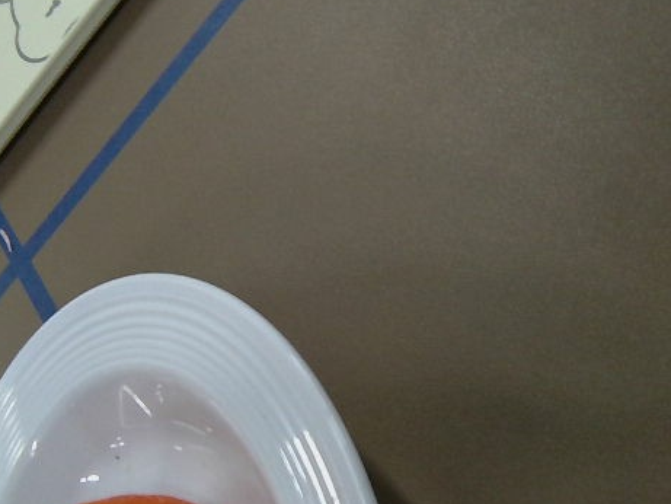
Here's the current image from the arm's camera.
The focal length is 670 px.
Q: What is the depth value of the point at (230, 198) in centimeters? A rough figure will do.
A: 26
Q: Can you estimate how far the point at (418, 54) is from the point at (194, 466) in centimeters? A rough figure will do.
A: 16
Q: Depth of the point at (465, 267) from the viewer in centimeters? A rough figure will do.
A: 21
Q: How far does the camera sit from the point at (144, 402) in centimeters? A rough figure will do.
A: 19
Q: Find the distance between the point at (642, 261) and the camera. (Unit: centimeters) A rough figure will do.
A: 19
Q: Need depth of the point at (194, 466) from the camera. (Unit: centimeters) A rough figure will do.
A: 18
